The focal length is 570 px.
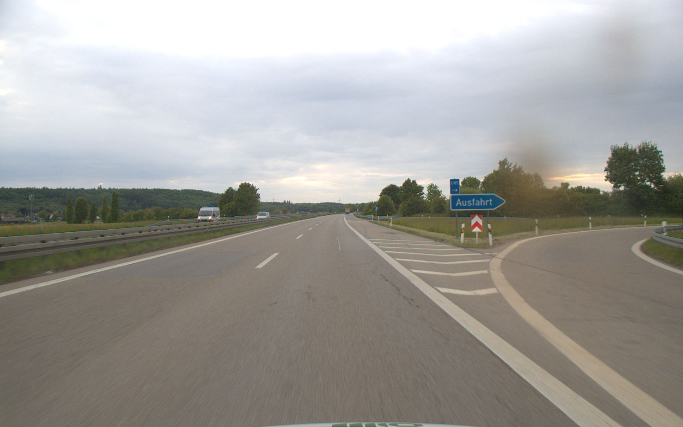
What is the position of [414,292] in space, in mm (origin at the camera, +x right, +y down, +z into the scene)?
(1310, 1518, 11143)

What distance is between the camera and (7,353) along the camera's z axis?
6.16m

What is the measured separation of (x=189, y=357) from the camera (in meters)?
5.98

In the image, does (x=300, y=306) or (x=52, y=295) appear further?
(x=52, y=295)

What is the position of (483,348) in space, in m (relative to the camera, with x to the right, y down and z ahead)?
(1.55, 1.49, 6.52)

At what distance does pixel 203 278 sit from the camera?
514 inches

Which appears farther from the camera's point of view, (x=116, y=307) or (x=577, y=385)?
(x=116, y=307)

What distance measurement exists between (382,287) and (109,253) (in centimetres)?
1135

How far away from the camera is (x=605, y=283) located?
12433 millimetres

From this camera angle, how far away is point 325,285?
12044 millimetres

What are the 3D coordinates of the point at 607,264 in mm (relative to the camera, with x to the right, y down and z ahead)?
(8023, 1594, 17706)

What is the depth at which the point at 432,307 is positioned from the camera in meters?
9.24

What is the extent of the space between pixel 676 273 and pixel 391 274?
7.80 metres

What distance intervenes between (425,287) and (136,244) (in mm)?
15050

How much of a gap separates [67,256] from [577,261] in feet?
51.6

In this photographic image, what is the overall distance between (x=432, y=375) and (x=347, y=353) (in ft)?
3.70

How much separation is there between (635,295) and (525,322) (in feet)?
13.3

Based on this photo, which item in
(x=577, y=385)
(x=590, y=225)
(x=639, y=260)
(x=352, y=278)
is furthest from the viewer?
(x=590, y=225)

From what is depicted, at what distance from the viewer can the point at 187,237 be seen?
96.6 feet

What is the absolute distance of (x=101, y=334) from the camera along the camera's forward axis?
23.3ft

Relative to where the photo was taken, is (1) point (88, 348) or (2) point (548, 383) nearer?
(2) point (548, 383)

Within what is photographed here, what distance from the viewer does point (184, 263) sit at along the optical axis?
16.7 metres

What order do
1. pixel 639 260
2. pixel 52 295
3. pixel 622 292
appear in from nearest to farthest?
pixel 52 295
pixel 622 292
pixel 639 260
